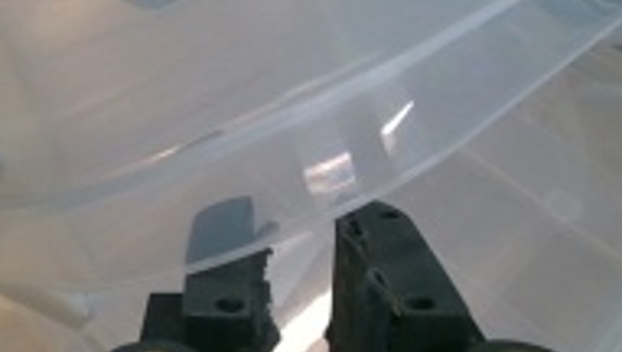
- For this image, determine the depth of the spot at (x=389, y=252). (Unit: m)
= 0.091
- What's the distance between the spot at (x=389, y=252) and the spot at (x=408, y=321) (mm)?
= 15
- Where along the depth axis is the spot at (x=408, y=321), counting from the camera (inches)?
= 3.1
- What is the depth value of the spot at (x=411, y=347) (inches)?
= 3.1
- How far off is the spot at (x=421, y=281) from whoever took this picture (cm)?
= 8.4
